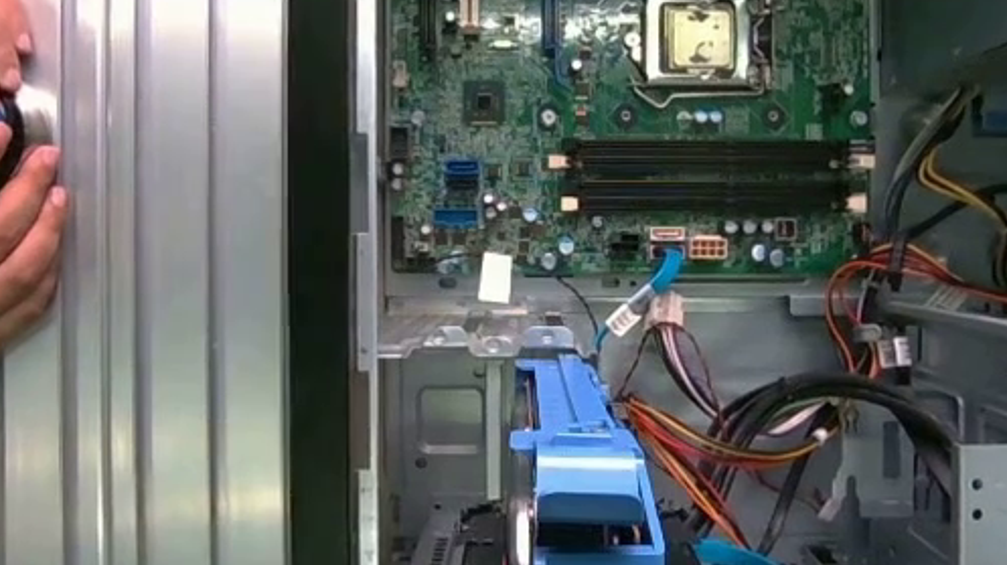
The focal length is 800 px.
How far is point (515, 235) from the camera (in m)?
0.407
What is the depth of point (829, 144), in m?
0.400
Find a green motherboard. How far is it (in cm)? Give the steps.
Location: (631, 45)
Endpoints: (389, 37), (867, 44)
Size in the image = √((867 − 389)² + (44 − 37)²) = 478 px
Actual size ≈ 24.4 cm
Depth = focal length × actual size ÷ size in the image = 800 × 24.4 ÷ 478 = 40.8 cm
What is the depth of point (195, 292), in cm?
42.6
